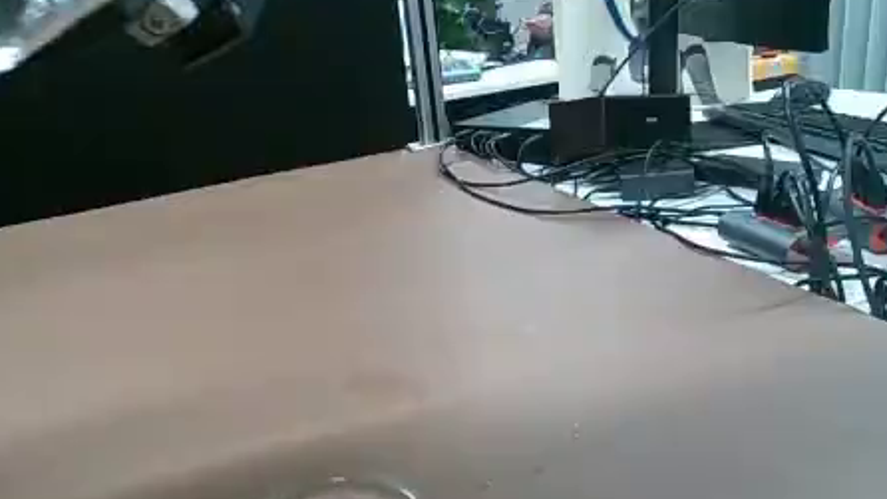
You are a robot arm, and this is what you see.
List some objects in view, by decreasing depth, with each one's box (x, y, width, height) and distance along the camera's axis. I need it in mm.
1. black power adapter: [621, 165, 75, 38]; 898 mm
2. black cable: [782, 80, 63, 222]; 616 mm

